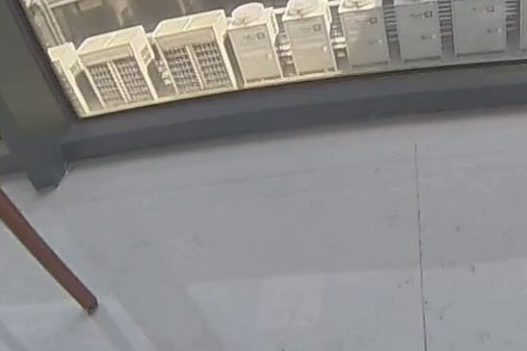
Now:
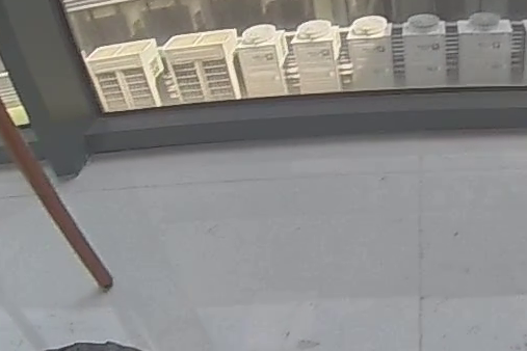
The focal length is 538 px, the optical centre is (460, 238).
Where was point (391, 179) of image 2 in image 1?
[385, 170]
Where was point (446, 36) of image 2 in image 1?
[438, 3]
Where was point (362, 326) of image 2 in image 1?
[362, 338]
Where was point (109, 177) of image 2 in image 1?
[91, 186]
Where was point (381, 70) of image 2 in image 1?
[375, 42]
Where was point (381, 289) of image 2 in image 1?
[381, 294]
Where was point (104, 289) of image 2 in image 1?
[89, 311]
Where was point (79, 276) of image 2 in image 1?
[62, 300]
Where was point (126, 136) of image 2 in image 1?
[106, 141]
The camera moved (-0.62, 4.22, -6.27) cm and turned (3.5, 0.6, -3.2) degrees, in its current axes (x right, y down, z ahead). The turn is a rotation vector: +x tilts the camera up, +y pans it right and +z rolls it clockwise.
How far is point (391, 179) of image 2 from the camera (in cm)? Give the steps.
Same point in image 1: (385, 170)
Lens distortion: small
Corrected for the turn = (385, 170) rotated by (-3.5, -0.6, 3.2) degrees = (383, 199)
Disparity in y = 199 - 179 = 20 px
Pixels from centre = 199 - 238 = -39 px
Depth = (focal length * move down - pixels from centre * move ahead) / disparity = (538 * 4.22 - (-39) * (-6.27)) / 20 = (2270.36 - 244.53) / 20 = 2025.83 / 20 = 101.3 cm
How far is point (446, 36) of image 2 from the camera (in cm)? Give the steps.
Same point in image 1: (438, 3)
Lens distortion: too large to triangulate
Estimated depth ≈ 107.9 cm
